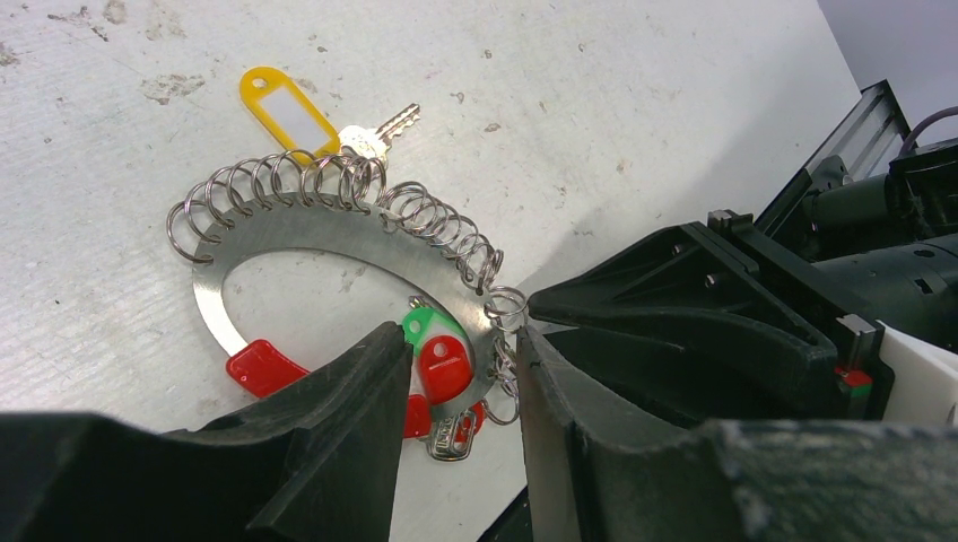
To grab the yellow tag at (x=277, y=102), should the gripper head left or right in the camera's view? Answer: left
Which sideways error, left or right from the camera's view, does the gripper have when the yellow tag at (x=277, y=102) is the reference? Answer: right
